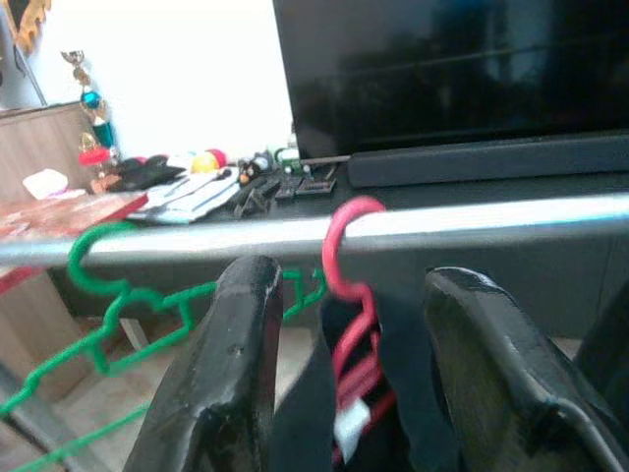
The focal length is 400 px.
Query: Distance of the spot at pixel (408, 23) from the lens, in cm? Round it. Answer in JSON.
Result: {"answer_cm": 90}
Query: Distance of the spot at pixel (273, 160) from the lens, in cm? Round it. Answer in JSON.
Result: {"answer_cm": 129}
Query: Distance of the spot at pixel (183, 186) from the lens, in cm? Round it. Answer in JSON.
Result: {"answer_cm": 113}
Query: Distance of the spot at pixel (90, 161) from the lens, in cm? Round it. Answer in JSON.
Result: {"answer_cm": 126}
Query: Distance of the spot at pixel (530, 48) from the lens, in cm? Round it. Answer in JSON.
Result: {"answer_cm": 88}
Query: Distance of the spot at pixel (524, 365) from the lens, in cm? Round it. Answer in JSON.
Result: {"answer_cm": 6}
